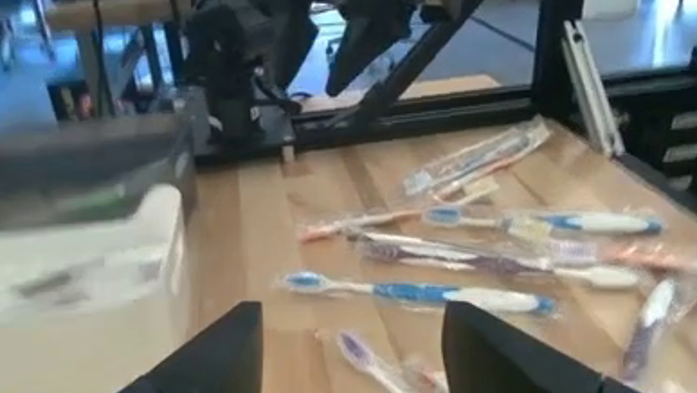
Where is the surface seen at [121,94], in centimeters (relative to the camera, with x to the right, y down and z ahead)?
(-82.0, -36.6, 207.0)

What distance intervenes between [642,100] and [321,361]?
1.773 feet

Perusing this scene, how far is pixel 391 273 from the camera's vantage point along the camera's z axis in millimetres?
440

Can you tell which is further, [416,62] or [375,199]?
[416,62]

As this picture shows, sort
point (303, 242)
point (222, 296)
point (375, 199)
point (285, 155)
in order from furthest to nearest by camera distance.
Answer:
point (285, 155) > point (375, 199) > point (303, 242) > point (222, 296)

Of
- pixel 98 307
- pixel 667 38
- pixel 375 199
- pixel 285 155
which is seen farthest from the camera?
pixel 667 38

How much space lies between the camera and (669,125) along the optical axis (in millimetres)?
719

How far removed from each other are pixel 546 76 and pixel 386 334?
1.350 ft

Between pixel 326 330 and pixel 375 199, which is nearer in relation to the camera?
pixel 326 330

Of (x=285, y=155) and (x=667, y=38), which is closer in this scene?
(x=285, y=155)

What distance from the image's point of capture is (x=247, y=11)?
563mm

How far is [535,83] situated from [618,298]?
34.1cm

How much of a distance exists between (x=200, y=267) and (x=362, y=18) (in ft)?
0.744

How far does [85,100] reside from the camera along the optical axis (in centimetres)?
234.3

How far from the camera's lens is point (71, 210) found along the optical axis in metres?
0.453

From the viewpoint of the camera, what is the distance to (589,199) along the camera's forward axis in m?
0.522

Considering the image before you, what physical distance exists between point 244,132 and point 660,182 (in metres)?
0.407

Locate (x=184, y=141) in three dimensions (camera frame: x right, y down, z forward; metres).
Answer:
(-0.149, -0.049, 0.523)

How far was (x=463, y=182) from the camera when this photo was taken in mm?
558

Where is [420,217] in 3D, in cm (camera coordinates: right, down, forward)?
(6.1, 1.8, 51.1)

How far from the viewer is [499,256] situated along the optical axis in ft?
1.446

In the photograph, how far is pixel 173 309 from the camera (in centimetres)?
34.4

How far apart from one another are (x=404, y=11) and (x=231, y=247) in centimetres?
23.0
